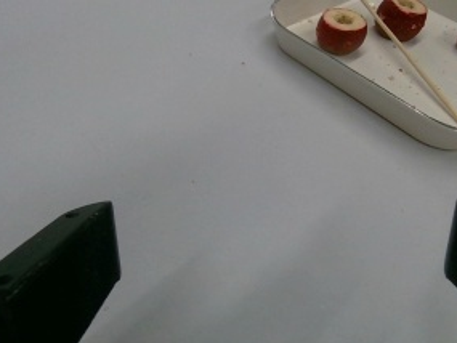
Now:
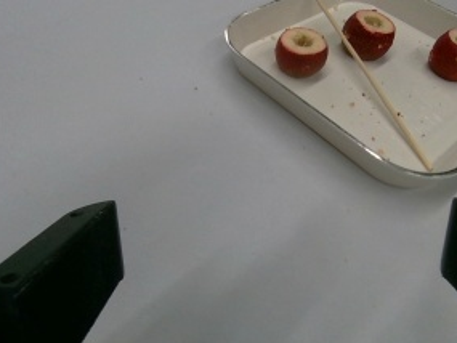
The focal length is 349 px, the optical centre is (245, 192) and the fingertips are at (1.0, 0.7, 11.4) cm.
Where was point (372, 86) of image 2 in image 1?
[408, 62]
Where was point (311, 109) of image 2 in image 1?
[358, 76]
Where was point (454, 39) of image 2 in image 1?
out of view
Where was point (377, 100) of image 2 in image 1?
[414, 74]
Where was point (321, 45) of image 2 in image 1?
[361, 23]
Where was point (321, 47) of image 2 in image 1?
[361, 24]
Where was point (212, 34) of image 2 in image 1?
[254, 16]
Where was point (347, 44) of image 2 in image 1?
[382, 25]
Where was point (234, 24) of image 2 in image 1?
[277, 5]
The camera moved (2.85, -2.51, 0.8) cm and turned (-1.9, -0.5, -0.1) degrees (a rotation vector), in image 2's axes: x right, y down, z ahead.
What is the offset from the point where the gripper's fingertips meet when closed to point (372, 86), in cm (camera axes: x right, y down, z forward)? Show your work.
In image 1: (408, 62)
Lens distortion: small
Corrected for the turn = (408, 62) rotated by (1.9, 0.5, 0.1) degrees = (414, 48)
Shift in x = 414 − 372 = 42 px
Pixels from centre = 414 − 245 = 169 px
Depth = (focal length × move right − pixels from centre × move ahead) / shift = (349 × 2.85 − 169 × 0.8) / 42 = (994.65 − 135.2) / 42 = 859.45 / 42 = 20.5 cm
Right of the camera = (x − centre x) × depth / focal length = (372 − 245) × 20.5 / 349 = 7.5 cm
Down from the camera = (y − centre y) × depth / focal length = (86 − 192) × 20.5 / 349 = -6.2 cm
From the fingertips = (right, down, depth) − fingertips = (7.5, -6.2, 20.5) − (1.0, 0.7, 11.4) = (6.5, -6.9, 9.1) cm
Between the fingers? no
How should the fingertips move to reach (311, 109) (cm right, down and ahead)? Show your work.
In image 1: (358, 76)
Lens distortion: small
Corrected for the turn = (358, 76) rotated by (1.9, 0.5, 0.1) degrees = (363, 63)
Shift in x = 363 − 311 = 52 px
Pixels from centre = 363 − 245 = 118 px
Depth = (focal length × move right − pixels from centre × move ahead) / shift = (349 × 2.85 − 118 × 0.8) / 52 = (994.65 − 94.4) / 52 = 900.25 / 52 = 17.3 cm
Right of the camera = (x − centre x) × depth / focal length = (311 − 245) × 17.3 / 349 = 3.3 cm
Down from the camera = (y − centre y) × depth / focal length = (109 − 192) × 17.3 / 349 = -4.1 cm
From the fingertips = (right, down, depth) − fingertips = (3.3, -4.1, 17.3) − (1.0, 0.7, 11.4) = (2.3, -4.8, 5.9) cm
Between the fingers? no
